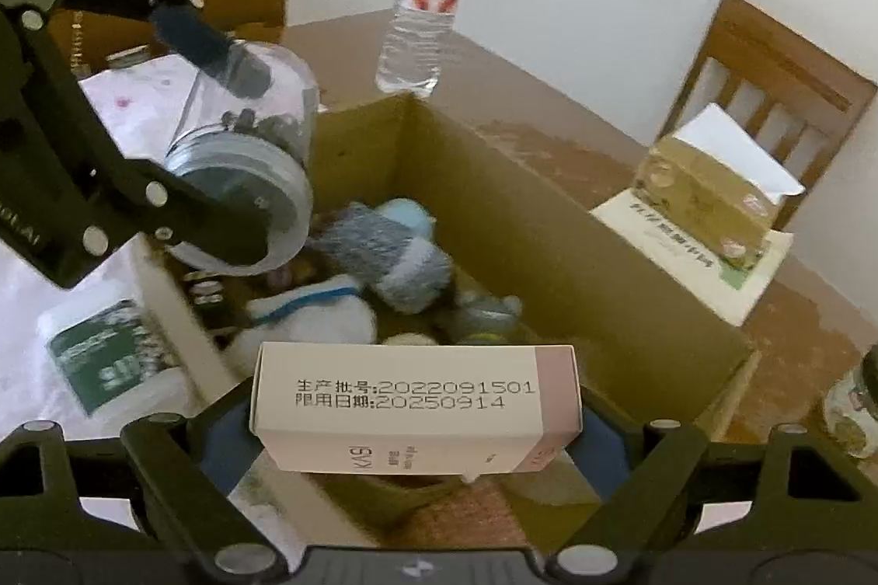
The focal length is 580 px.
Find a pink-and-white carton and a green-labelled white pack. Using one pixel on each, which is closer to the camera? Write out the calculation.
Pink-and-white carton: pixel (415, 405), depth ~ 11.7 cm
Green-labelled white pack: pixel (108, 350), depth ~ 26.8 cm
Compare the depths: 11.7 < 26.8
Closer: pink-and-white carton
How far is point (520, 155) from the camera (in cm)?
55.7
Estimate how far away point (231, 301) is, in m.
0.309
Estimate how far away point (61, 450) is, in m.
0.072
